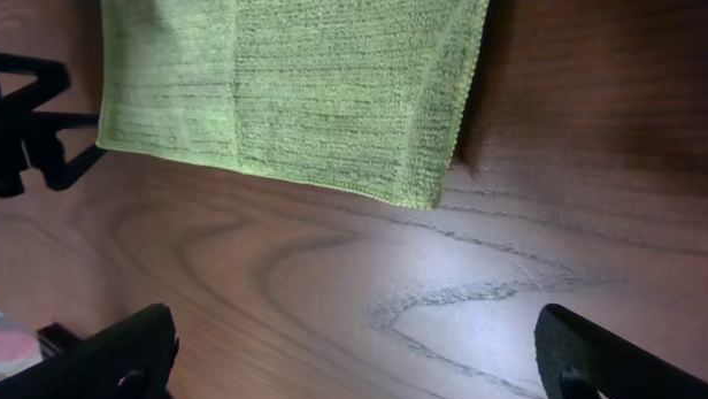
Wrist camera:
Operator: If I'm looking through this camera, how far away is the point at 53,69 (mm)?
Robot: 214 mm
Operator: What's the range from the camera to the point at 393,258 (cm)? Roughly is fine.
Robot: 19 cm
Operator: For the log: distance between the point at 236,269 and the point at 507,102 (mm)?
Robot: 204 mm
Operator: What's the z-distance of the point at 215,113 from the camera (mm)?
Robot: 240 mm
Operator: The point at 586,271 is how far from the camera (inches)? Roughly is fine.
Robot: 6 in
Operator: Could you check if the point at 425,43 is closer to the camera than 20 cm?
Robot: yep
